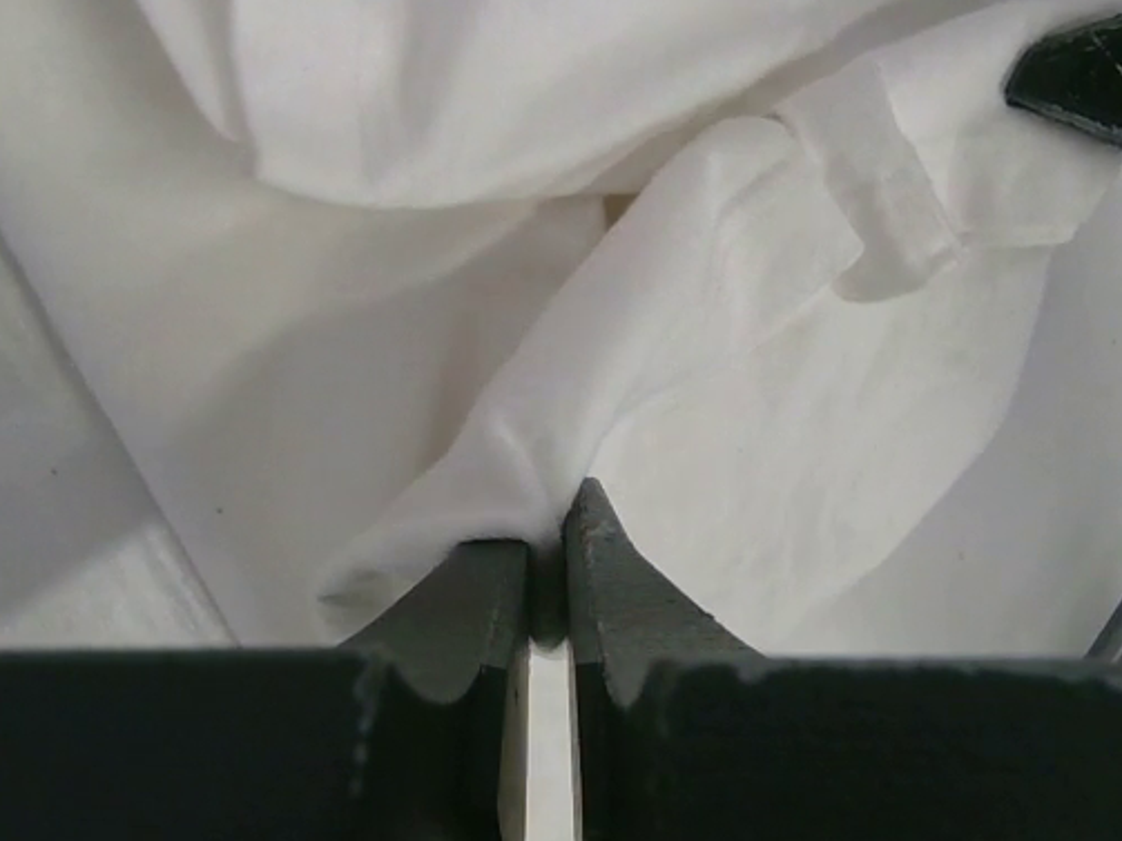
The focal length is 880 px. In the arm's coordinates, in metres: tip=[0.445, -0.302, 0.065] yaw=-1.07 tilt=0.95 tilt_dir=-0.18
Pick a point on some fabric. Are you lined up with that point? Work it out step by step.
Fabric: at (344, 391)
Spot straight below the gripper: (435, 452)
Error right in the picture ≈ -0.018 m
Error up in the picture ≈ 0.015 m
Picture right, in the arm's axes = (cos(yaw), sin(yaw)) = (cos(-1.07), sin(-1.07)) = (0.480, -0.877)
Picture up, in the arm's axes = (-sin(yaw), cos(yaw)) = (0.877, 0.480)
Move = error right × picture right + error up × picture up = -0.018 × (0.480, -0.877) + 0.015 × (0.877, 0.480) = (0.005, 0.023) m
Target = tip + move = (0.445, -0.302) + (0.005, 0.023) = (0.450, -0.279) m
Length of the move = √(0.005² + 0.023²) = 0.024 m
Lined up (within 0.02 m)? 0.024 ≥ 0.02, so no
